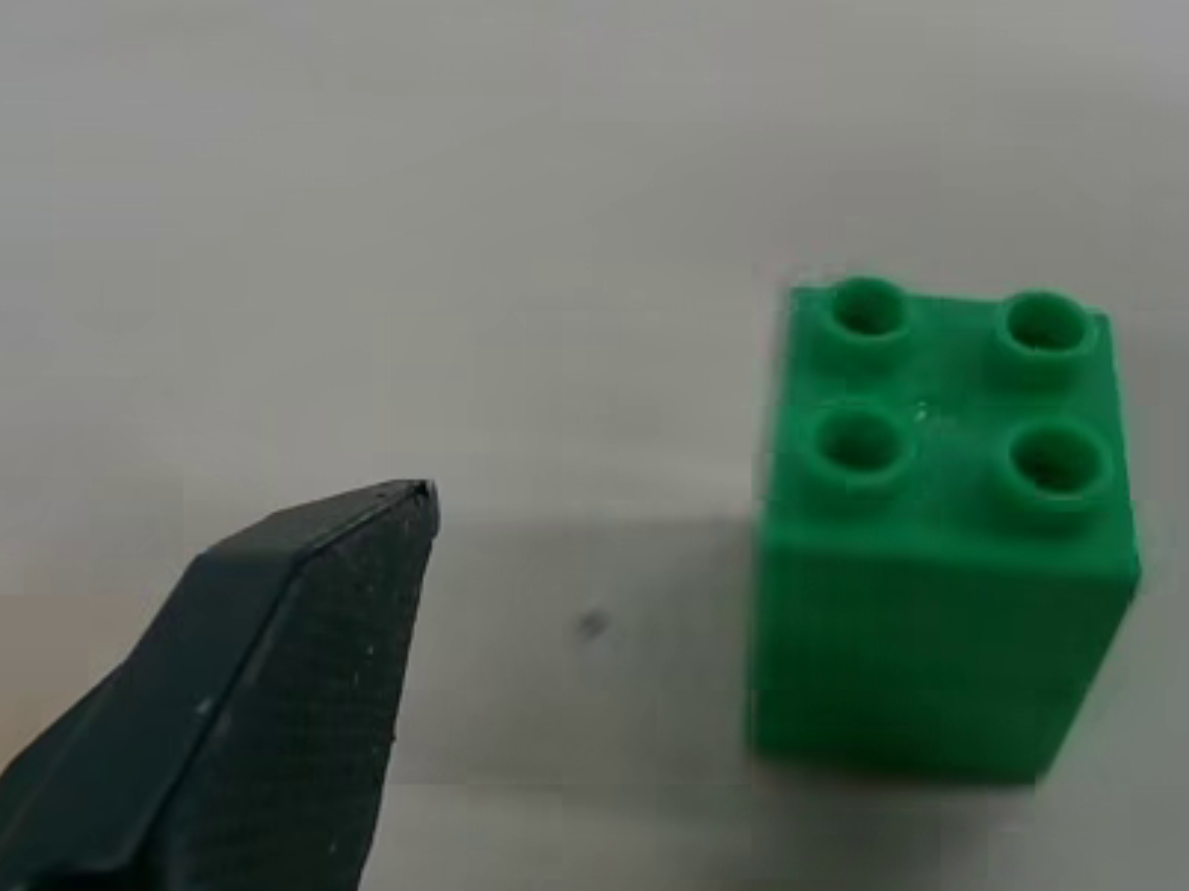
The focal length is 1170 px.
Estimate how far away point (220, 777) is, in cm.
6.1
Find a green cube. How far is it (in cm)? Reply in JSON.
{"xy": [944, 525], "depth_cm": 9.9}
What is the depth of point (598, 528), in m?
0.141
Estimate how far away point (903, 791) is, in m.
0.121
